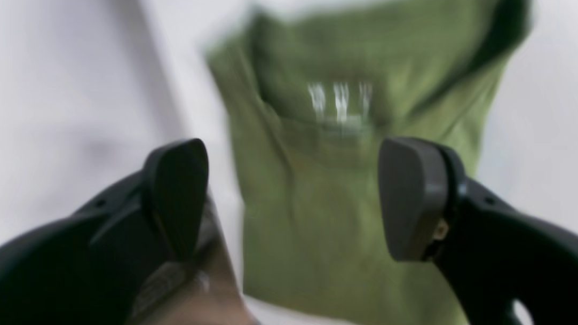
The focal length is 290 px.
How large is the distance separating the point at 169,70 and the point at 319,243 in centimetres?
21.9

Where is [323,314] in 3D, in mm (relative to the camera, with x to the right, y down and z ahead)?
(33, 144, 267)

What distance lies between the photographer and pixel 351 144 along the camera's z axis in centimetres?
22.4

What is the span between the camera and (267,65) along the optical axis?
9.36 inches

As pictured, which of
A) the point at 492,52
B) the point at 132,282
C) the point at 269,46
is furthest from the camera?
the point at 269,46

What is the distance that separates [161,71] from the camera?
0.967 ft

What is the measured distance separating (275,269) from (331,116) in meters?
0.160

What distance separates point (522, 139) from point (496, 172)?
0.025 m

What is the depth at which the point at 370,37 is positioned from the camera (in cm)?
20.1

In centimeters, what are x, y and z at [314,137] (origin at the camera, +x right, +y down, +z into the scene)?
(2.1, -2.0, 23.5)

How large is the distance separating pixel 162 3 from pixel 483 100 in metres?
0.277

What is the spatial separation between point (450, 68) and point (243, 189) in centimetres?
19.9

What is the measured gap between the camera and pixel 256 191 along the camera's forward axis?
0.278 meters

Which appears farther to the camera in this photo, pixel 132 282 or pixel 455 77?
pixel 455 77

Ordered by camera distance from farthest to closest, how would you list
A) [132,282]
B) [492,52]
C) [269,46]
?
[269,46] > [492,52] > [132,282]

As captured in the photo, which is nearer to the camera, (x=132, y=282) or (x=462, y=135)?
(x=132, y=282)

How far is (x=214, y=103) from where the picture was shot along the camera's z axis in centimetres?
27.6

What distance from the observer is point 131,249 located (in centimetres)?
7.1

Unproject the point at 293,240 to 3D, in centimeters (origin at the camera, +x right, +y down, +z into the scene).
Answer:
(0.4, 7.3, 27.0)

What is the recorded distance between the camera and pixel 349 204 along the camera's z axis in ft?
0.785

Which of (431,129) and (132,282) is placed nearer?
(132,282)

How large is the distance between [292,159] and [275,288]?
0.136 m

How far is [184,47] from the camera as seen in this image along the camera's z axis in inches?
10.80
